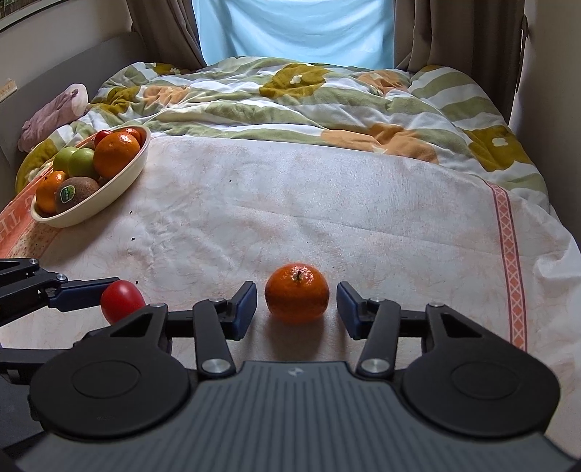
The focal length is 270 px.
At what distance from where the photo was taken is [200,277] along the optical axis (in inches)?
7.38

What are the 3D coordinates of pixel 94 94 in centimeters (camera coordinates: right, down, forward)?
(-104.8, -68.1, 102.2)

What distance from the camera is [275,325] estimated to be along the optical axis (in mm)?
159

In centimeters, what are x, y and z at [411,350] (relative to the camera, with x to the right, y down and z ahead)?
(6.9, 7.5, 13.5)

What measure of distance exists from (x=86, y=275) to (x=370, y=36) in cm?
148.1

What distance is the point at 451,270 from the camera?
172 millimetres

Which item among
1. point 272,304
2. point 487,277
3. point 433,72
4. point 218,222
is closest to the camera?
point 272,304

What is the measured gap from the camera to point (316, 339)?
0.495 ft

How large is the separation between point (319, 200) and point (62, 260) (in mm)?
273

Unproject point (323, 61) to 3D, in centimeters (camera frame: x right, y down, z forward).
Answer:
(16.3, -87.5, 127.8)

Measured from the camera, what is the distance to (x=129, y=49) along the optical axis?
1.168 meters

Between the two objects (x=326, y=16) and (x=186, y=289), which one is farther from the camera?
(x=326, y=16)

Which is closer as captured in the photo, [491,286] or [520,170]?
[491,286]

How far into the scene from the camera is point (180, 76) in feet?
3.928

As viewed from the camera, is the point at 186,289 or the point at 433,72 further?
the point at 433,72

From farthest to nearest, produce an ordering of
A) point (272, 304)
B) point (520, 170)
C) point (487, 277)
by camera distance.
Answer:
point (520, 170), point (487, 277), point (272, 304)

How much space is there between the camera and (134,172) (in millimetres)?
265

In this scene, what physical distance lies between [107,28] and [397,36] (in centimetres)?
164.5

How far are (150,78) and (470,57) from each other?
1.532 metres

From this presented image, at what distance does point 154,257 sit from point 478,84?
1350 mm

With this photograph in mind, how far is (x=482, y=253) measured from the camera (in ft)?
0.580

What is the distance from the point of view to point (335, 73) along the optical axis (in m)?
0.809

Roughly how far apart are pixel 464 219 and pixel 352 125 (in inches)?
21.06
